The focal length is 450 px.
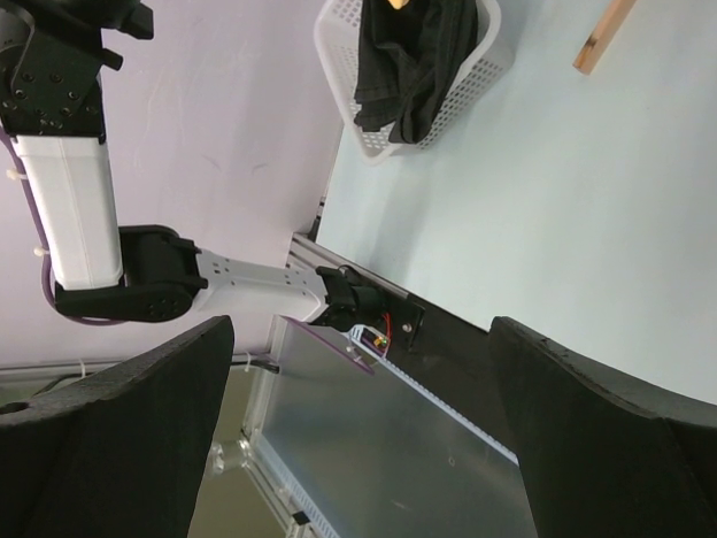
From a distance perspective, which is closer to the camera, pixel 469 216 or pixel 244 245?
pixel 469 216

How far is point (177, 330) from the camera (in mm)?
904

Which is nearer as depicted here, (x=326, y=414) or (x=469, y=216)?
(x=469, y=216)

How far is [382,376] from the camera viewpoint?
29.41 inches

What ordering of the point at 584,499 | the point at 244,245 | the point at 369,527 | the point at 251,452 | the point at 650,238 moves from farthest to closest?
1. the point at 251,452
2. the point at 244,245
3. the point at 369,527
4. the point at 650,238
5. the point at 584,499

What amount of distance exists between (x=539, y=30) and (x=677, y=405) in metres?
0.62

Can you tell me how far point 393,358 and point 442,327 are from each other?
0.375ft

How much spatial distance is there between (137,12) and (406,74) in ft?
1.11

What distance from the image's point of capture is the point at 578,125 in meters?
0.53

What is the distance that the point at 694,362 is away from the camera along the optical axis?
1.381 feet

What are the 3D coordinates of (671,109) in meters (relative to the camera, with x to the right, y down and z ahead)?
(0.321, -0.163, 0.452)

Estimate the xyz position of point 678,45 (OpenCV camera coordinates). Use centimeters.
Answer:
(32.7, -22.9, 45.2)

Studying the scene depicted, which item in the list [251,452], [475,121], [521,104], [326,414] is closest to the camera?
[521,104]

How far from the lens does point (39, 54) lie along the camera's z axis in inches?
10.28

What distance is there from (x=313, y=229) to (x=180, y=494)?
0.89 m

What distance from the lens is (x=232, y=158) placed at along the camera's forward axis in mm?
856

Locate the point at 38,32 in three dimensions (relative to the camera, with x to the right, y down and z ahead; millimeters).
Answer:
(-180, -133, 253)

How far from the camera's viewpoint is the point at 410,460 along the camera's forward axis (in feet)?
2.24

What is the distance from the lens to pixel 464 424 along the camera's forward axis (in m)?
0.61

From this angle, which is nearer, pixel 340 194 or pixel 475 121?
pixel 475 121

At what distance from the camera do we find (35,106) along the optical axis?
11.20 inches

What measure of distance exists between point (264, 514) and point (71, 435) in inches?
42.91
